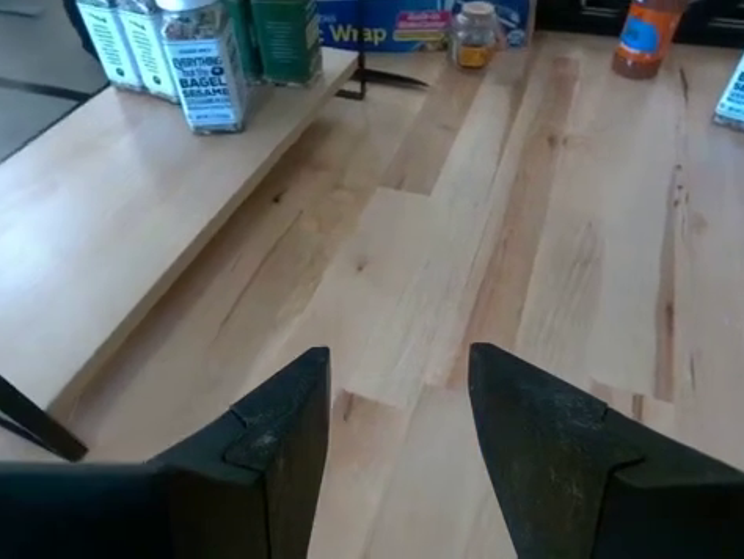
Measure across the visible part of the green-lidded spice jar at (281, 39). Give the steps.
True size ≈ 4.9 cm
Opposite edges: (257, 42), (318, 36)
Apparent size = √((318 − 257)² + (42 − 36)²) = 61 px
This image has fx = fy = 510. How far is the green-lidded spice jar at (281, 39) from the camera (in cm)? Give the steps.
Distance = focal length × true size / apparent size = 510 × 4.9 / 61 = 41.0 cm
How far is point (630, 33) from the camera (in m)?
0.478
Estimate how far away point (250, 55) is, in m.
0.421
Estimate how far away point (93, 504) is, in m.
0.035
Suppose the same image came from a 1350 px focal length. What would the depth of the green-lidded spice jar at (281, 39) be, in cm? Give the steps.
Distance = focal length × true size / apparent size = 1350 × 4.9 / 61 = 108.4 cm
